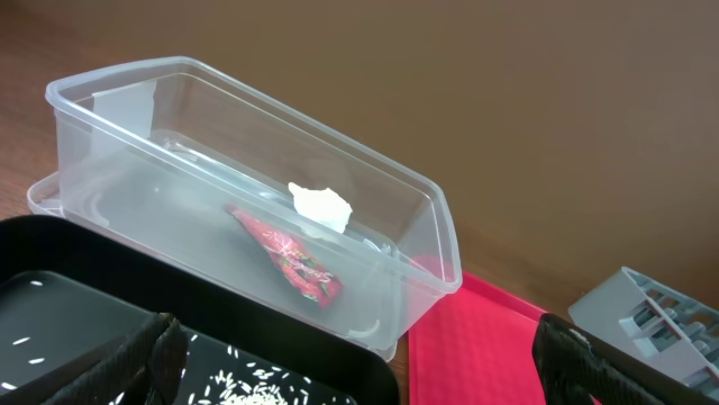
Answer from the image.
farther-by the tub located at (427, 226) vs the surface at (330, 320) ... 9 cm
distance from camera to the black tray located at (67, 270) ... 24 cm
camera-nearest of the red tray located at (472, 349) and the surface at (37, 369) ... The surface at (37, 369)
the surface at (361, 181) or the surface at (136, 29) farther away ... The surface at (136, 29)
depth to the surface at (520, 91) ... 55 cm
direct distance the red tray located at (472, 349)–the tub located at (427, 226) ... 13 cm
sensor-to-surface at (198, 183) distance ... 24 cm
